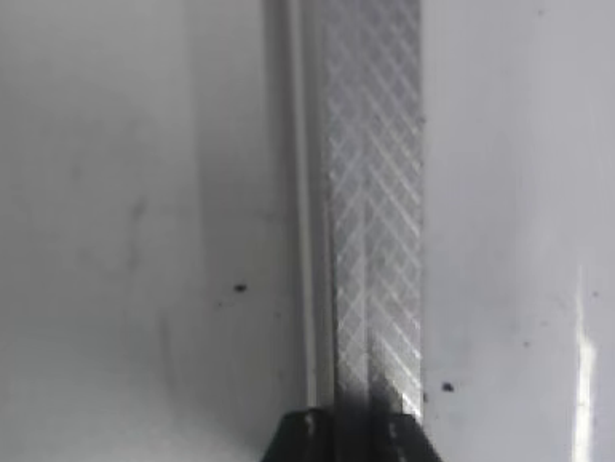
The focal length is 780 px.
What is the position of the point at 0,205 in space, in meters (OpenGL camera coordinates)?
(-0.040, 0.003, -0.105)

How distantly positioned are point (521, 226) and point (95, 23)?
0.07 meters

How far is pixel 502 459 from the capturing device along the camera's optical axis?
0.13 meters

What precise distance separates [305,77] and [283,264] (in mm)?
27

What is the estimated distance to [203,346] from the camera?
0.12 metres

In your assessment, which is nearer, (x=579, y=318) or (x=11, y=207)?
(x=11, y=207)

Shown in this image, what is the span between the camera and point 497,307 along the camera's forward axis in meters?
0.12

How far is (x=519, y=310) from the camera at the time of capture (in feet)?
0.41

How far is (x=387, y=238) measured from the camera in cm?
11.5

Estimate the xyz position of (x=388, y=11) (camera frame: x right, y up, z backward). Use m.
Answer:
(0.011, 0.030, -0.111)

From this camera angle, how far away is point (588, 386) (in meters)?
0.13

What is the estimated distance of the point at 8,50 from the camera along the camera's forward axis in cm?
10.3

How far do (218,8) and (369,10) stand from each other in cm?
2.1

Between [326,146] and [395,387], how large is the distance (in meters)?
0.04

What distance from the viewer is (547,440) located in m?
0.13

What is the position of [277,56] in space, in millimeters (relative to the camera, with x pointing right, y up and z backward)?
(-4, 24, -111)

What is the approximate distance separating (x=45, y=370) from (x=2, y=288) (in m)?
0.01

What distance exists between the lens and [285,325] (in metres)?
0.12
